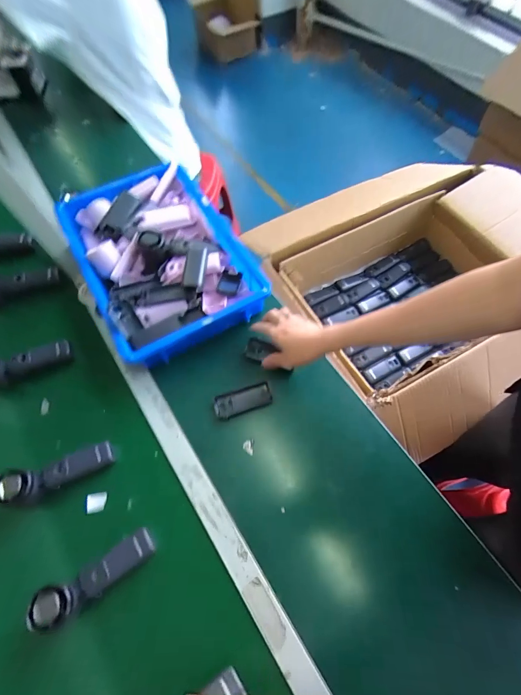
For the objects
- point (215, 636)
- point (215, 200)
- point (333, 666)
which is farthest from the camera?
point (215, 200)

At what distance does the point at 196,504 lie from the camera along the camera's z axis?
1.710 feet

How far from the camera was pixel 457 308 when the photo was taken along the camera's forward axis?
39.8 cm

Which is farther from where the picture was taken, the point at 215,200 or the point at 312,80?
the point at 312,80

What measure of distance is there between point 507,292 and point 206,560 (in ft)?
2.07

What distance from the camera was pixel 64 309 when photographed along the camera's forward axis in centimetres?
79.8

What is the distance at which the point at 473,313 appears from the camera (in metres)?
0.39

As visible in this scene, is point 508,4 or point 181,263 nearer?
point 181,263

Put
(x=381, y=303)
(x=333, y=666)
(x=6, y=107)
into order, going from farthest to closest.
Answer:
(x=6, y=107)
(x=381, y=303)
(x=333, y=666)

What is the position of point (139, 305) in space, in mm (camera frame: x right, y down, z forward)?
(-215, -71, 623)

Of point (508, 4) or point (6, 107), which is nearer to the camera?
point (6, 107)

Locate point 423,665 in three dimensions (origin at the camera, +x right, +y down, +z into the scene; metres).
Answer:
(0.345, 0.669, 0.620)

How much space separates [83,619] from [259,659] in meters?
0.27

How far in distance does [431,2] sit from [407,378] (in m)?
2.16

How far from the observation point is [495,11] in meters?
1.58

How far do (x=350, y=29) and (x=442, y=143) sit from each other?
2.958 feet

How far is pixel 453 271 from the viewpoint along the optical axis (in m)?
0.94

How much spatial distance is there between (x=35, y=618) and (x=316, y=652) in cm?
58.8

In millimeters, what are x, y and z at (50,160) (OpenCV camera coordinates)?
(-718, -638, 1241)

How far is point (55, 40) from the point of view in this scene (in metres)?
0.86

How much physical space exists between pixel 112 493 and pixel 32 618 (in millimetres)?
192

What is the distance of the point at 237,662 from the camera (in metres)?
0.46

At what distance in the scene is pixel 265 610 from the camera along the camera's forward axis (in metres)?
0.44
